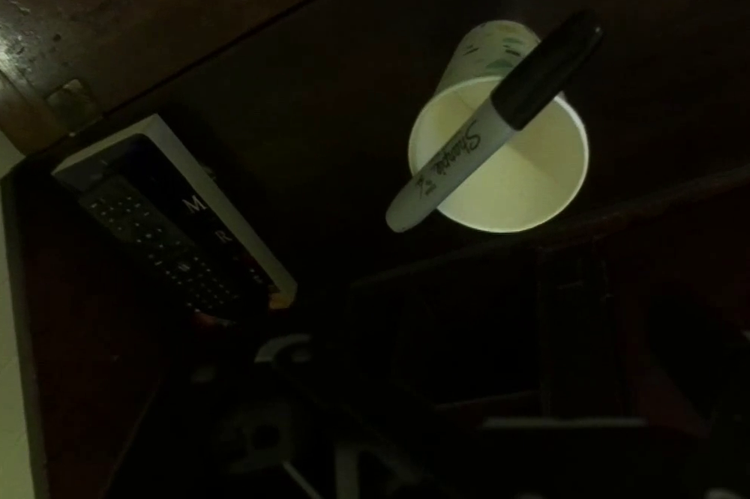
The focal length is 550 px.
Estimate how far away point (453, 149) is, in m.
0.249
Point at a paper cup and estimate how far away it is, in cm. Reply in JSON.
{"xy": [523, 185], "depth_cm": 28.9}
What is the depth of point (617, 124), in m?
0.364
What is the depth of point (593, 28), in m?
0.209
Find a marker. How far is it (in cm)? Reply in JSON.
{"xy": [529, 88], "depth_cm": 22.2}
